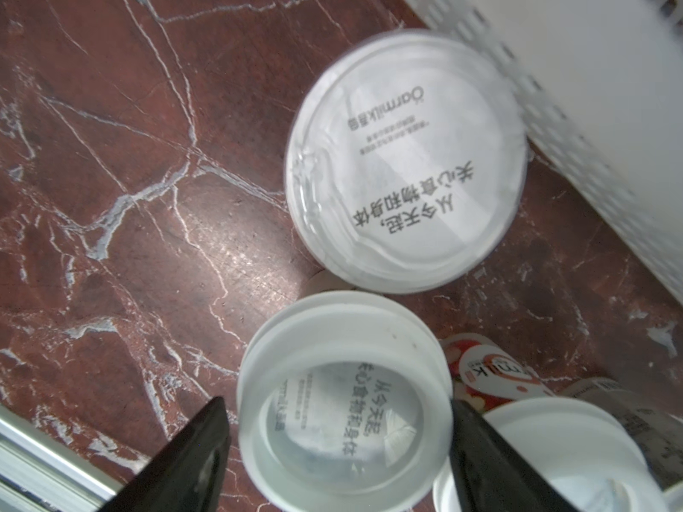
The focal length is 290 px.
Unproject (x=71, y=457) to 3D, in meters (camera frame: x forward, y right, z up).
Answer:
(0.189, -0.180, -0.125)

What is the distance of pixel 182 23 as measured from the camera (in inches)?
4.89

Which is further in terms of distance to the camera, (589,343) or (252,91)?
(589,343)

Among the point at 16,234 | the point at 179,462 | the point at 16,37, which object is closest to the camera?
the point at 179,462

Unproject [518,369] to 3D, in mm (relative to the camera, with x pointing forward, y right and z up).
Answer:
(135, 81, -48)

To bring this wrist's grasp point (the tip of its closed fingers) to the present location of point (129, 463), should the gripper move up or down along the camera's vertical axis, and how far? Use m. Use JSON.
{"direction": "down", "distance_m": 0.081}

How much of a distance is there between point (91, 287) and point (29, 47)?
110 millimetres

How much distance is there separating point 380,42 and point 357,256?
5.7 centimetres

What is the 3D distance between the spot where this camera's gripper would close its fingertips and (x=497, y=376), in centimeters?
7.7

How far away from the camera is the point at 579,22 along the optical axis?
0.121m

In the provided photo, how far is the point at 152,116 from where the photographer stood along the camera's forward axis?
13.4cm

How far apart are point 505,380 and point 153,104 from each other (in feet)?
0.649

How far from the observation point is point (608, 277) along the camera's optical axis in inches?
6.21

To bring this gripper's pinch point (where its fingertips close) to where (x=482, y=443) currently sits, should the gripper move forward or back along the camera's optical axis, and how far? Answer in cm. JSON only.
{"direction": "back", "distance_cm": 2.0}

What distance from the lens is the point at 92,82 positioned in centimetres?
13.0

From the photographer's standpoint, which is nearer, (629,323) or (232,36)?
(232,36)

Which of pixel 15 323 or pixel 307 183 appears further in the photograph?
pixel 15 323

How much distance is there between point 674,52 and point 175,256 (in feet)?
0.808

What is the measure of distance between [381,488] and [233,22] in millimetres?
177

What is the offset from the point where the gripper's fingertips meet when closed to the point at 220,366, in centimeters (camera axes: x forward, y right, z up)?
(7.5, -7.1, -1.2)

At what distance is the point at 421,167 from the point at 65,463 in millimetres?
279

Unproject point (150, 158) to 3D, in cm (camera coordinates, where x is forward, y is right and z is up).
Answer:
(13.9, -9.5, 4.5)

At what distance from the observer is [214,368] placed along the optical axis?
17.2cm

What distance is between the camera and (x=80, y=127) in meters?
0.135

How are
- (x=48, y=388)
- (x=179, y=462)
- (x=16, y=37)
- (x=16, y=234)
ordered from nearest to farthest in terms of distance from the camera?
(x=179, y=462)
(x=16, y=37)
(x=16, y=234)
(x=48, y=388)

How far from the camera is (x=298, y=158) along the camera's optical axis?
85 mm

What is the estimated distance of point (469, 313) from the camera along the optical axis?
0.535 feet
